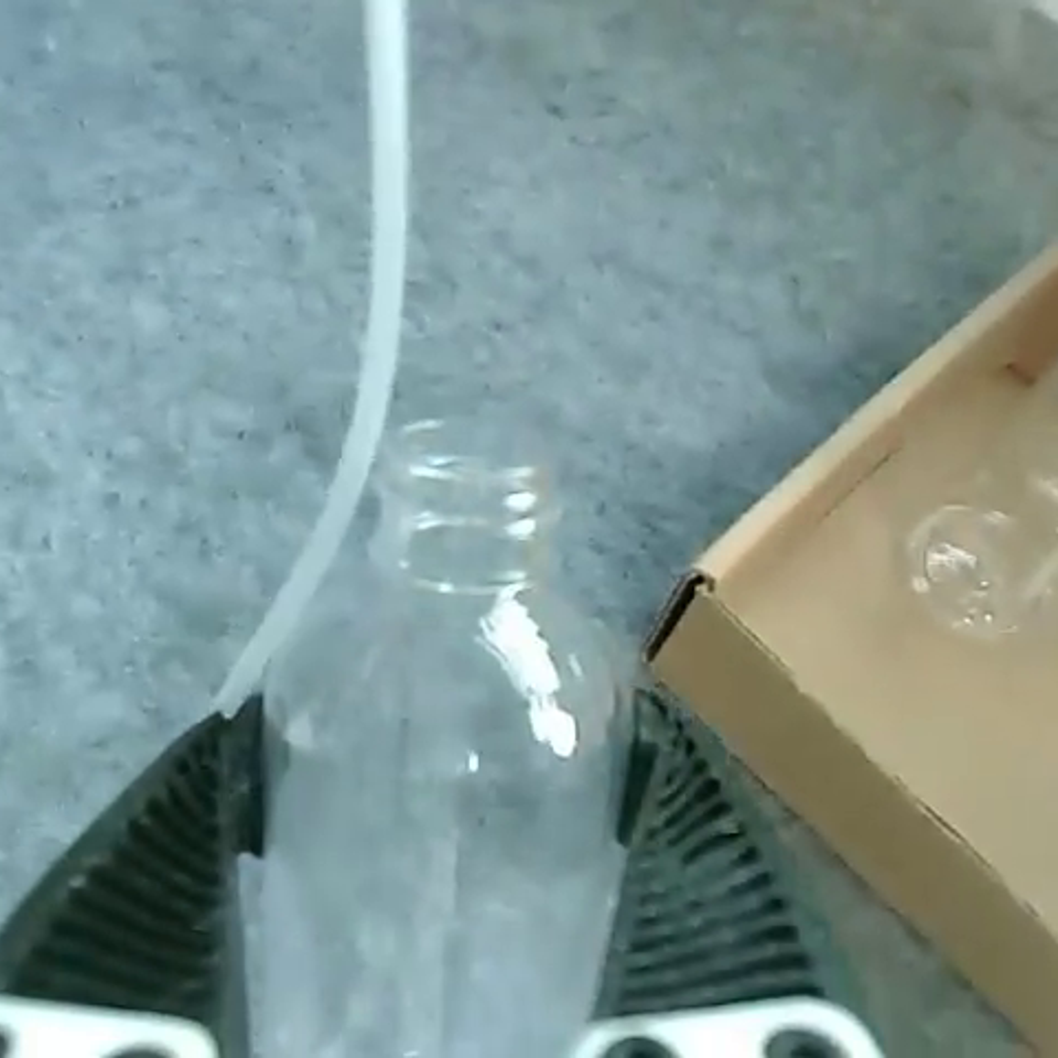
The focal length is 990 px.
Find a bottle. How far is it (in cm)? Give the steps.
Position in the image: (450, 710)
Edge pixels: (267, 738), (628, 743)
Span in pixels = √((628 − 267)² + (743 − 738)²) = 361 px
Real span ≈ 4.4 cm
Depth = focal length × real span / span in pixels = 990 × 4.4 / 361 = 12.1 cm
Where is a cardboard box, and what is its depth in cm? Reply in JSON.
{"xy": [973, 772], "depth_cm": 21.6}
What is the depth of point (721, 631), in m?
0.19
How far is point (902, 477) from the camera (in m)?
0.26
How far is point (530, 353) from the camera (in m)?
0.27
